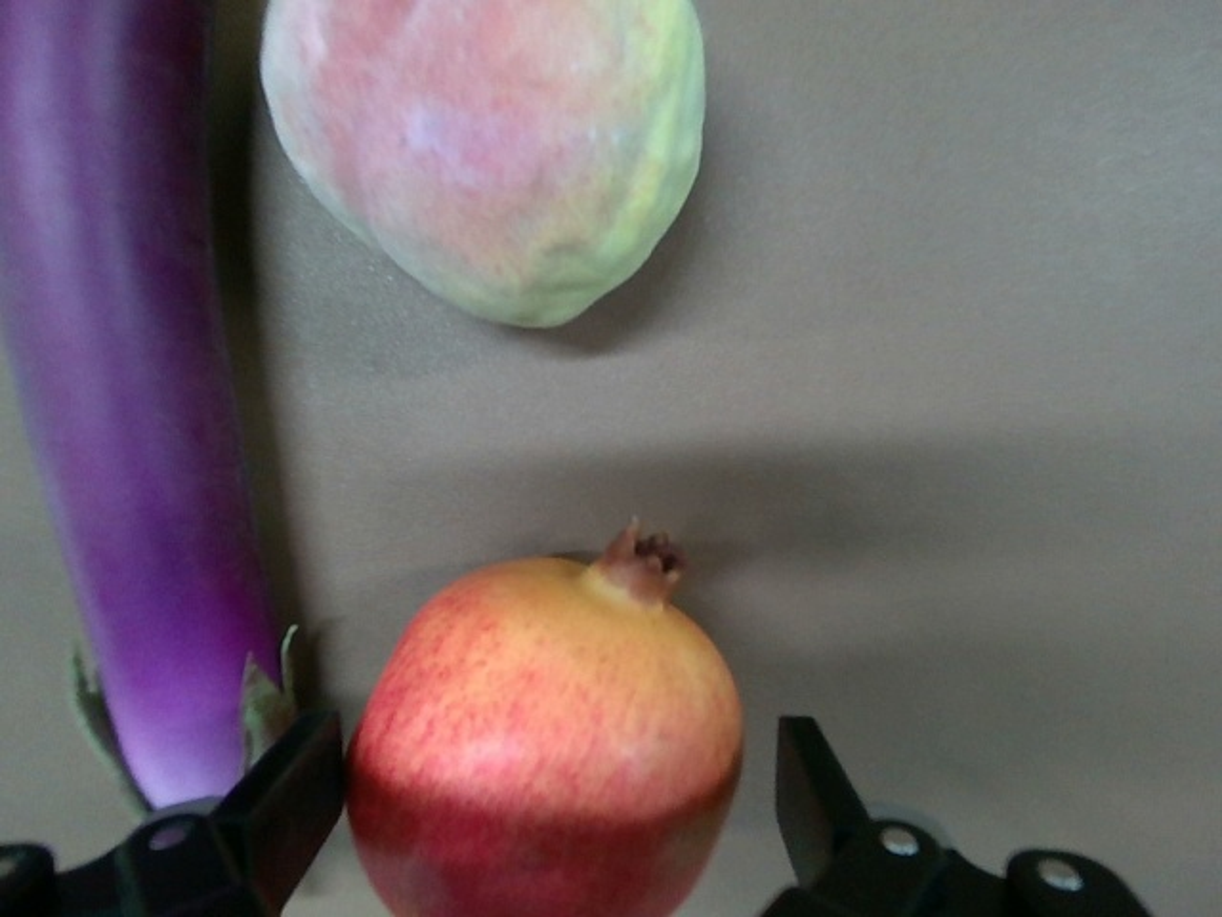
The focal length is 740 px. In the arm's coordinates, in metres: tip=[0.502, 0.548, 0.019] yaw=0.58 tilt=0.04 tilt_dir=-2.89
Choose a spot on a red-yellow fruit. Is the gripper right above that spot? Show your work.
Red-yellow fruit: pixel (545, 736)
Spot straight below the gripper: (567, 730)
Offset right in the picture: about 0.000 m
Offset up in the picture: about 0.018 m
Picture right, in the arm's axes = (cos(yaw), sin(yaw)) = (cos(0.58), sin(0.58)) = (0.836, 0.548)
Picture up, in the arm's axes = (-sin(yaw), cos(yaw)) = (-0.548, 0.836)
Move = offset right * picture right + offset up * picture up = 0.000 * (0.836, 0.548) + 0.018 * (-0.548, 0.836) = (-0.010, 0.015) m
New position = tip + move = (0.502, 0.548) + (-0.010, 0.015) = (0.492, 0.563) m
Length of the move = sqrt((-0.010)^2 + 0.015^2) = 0.018 m
Lined up (within 0.02 m)? 0.018 < 0.02, so yes
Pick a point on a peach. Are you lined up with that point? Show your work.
Peach: pixel (487, 144)
Spot straight below the gripper: (567, 730)
Offset right in the picture: about -0.006 m
Offset up in the picture: about 0.113 m
Picture right, in the arm's axes = (cos(yaw), sin(yaw)) = (cos(0.58), sin(0.58)) = (0.836, 0.548)
Picture up, in the arm's axes = (-sin(yaw), cos(yaw)) = (-0.548, 0.836)
Move = offset right * picture right + offset up * picture up = -0.006 * (0.836, 0.548) + 0.113 * (-0.548, 0.836) = (-0.067, 0.091) m
New position = tip + move = (0.502, 0.548) + (-0.067, 0.091) = (0.435, 0.639) m
Length of the move = sqrt((-0.067)^2 + 0.091^2) = 0.113 m
Lined up (within 0.02 m)? 0.113 >= 0.02, so no
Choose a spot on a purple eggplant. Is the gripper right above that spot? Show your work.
Purple eggplant: pixel (126, 421)
Spot straight below the gripper: (567, 730)
Offset right in the picture: about -0.084 m
Offset up in the picture: about 0.071 m
Picture right, in the arm's axes = (cos(yaw), sin(yaw)) = (cos(0.58), sin(0.58)) = (0.836, 0.548)
Picture up, in the arm's axes = (-sin(yaw), cos(yaw)) = (-0.548, 0.836)
Move = offset right * picture right + offset up * picture up = -0.084 * (0.836, 0.548) + 0.071 * (-0.548, 0.836) = (-0.109, 0.013) m
New position = tip + move = (0.502, 0.548) + (-0.109, 0.013) = (0.393, 0.561) m
Length of the move = sqrt((-0.109)^2 + 0.013^2) = 0.110 m
Lined up (within 0.02 m)? 0.110 >= 0.02, so no
